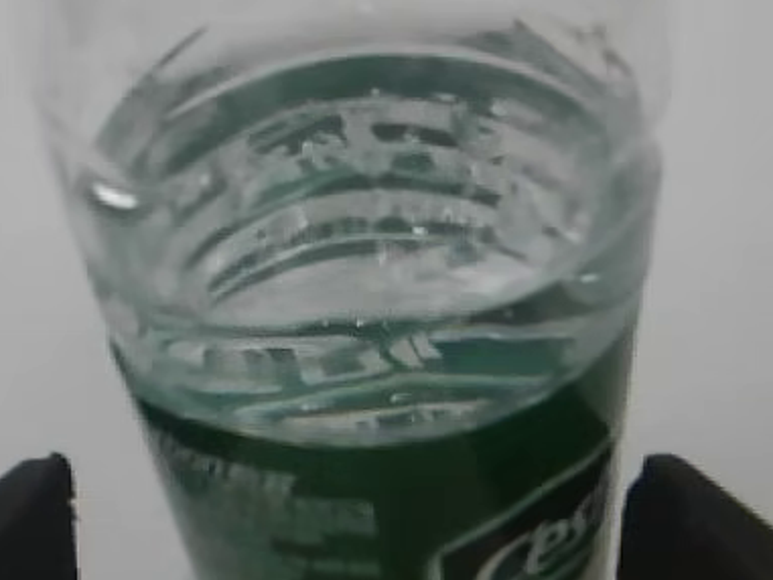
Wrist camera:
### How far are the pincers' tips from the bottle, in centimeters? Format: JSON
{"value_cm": 19.1}

